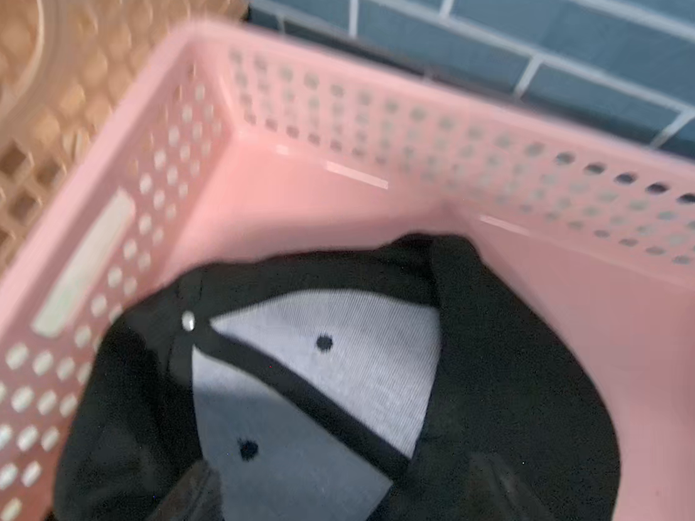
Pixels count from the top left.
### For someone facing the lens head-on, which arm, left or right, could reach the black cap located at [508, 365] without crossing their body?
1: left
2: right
1

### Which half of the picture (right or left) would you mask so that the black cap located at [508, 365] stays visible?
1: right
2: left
2

